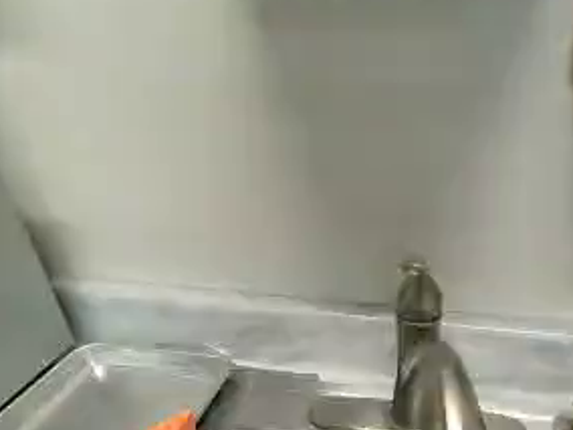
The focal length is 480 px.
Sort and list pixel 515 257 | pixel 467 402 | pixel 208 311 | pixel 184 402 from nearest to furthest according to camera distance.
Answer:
pixel 467 402 → pixel 515 257 → pixel 184 402 → pixel 208 311

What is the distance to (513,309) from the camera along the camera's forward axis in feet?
1.771

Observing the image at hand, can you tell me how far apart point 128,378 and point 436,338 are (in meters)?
0.431

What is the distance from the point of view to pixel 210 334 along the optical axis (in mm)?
674

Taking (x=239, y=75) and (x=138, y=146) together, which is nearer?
(x=239, y=75)

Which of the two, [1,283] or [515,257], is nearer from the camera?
[515,257]

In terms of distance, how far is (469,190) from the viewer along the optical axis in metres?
0.511

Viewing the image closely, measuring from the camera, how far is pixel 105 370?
69.2 centimetres

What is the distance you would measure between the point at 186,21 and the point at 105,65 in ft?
0.366

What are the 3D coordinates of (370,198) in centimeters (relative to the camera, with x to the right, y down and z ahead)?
(9.6, -1.7, 55.4)

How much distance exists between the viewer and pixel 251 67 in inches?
21.62

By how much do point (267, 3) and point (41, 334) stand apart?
1.579 ft

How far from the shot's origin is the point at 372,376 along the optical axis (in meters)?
0.602

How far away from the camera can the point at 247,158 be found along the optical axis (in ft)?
1.934

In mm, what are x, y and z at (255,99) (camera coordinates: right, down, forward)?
(-28, -116, 560)

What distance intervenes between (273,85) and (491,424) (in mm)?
444

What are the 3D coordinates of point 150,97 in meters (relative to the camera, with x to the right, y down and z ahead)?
(-0.142, -0.120, 0.602)

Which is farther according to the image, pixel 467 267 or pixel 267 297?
pixel 267 297

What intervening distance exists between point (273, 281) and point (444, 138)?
28.5 cm

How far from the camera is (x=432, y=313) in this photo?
447mm

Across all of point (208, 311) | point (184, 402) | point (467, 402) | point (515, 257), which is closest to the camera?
point (467, 402)

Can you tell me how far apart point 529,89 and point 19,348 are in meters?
0.647

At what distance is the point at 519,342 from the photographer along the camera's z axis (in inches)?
20.59
